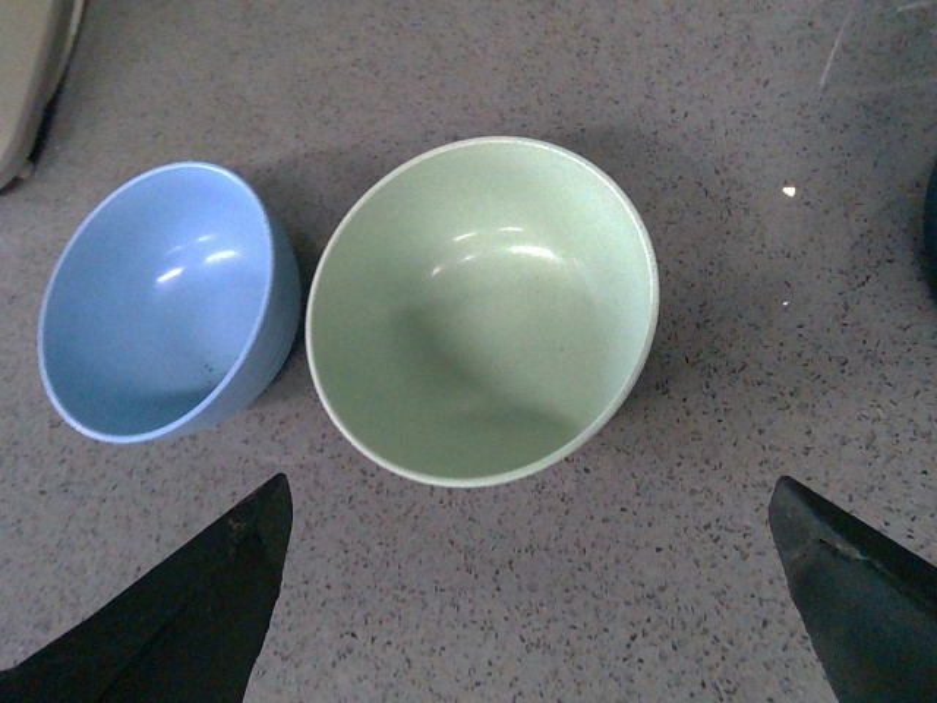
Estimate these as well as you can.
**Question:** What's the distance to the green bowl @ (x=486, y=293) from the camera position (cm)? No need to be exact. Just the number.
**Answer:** 26

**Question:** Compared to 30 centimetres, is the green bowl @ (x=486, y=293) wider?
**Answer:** no

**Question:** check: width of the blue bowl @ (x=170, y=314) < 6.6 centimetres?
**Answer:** no

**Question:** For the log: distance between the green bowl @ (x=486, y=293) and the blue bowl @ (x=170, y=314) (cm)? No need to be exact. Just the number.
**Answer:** 18

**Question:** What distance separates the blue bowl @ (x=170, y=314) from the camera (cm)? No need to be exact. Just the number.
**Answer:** 31

